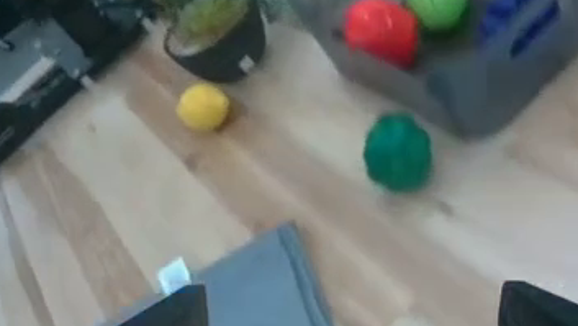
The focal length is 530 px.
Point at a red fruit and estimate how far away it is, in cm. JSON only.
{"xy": [380, 30], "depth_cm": 39.8}
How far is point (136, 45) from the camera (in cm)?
68.2
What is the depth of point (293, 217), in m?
0.40
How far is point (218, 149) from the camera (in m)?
0.49
